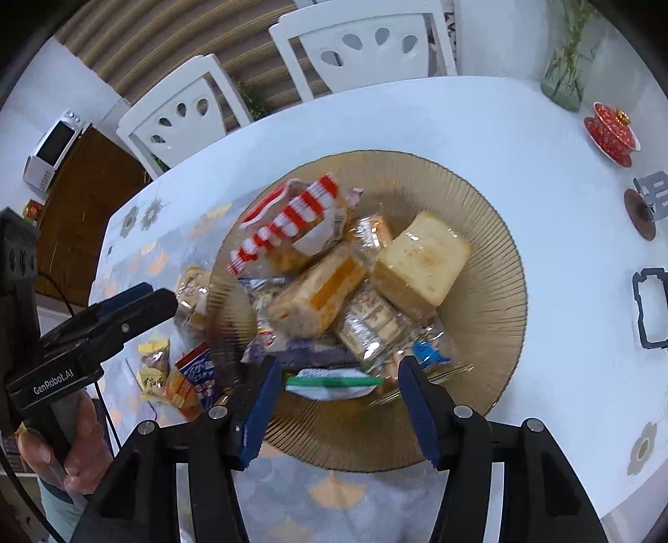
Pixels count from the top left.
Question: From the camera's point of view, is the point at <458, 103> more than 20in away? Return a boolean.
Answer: false

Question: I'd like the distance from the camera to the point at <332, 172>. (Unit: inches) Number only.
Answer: 8.8

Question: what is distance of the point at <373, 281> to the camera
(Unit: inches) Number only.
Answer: 7.6

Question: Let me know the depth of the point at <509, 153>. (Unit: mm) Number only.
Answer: 252

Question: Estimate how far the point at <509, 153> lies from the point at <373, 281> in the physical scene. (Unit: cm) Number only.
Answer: 28.0

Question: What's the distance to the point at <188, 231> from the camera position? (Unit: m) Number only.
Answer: 0.359

